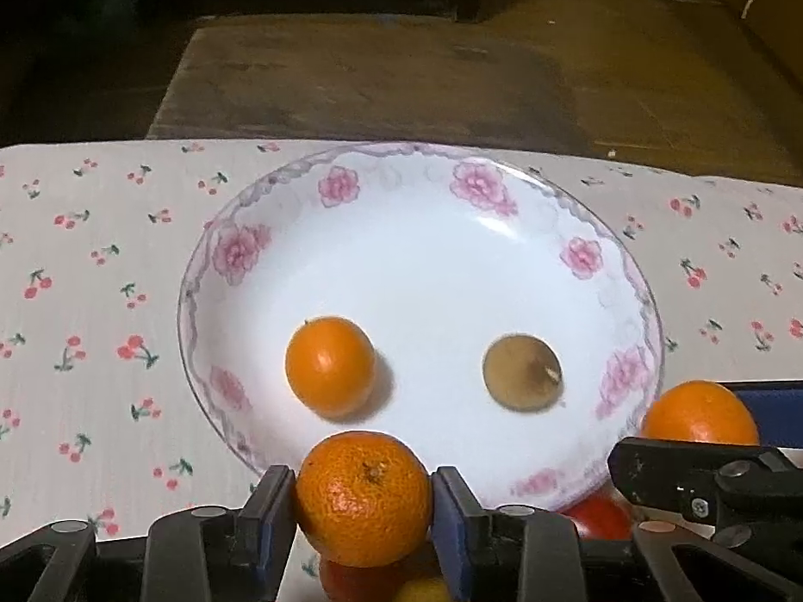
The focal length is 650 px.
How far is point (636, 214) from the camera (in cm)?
31.4
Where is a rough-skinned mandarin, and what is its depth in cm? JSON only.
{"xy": [364, 500], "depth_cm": 13.7}
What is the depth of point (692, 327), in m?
0.280
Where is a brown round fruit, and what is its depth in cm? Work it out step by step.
Location: (522, 373)
Edges: (482, 373), (562, 373)
Apparent span = 562 − 482 = 80 px
True span ≈ 3.0 cm
Depth = focal length × true span ÷ apparent span = 650 × 3.0 ÷ 80 = 24.4 cm
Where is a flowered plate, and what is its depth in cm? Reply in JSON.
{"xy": [544, 234], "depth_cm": 28.5}
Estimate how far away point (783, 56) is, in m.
0.801
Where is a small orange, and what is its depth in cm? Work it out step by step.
Location: (331, 365)
Edges: (295, 331), (368, 403)
Apparent span = √((368 − 295)² + (403 − 331)²) = 103 px
True span ≈ 3.6 cm
Depth = focal length × true span ÷ apparent span = 650 × 3.6 ÷ 103 = 22.7 cm
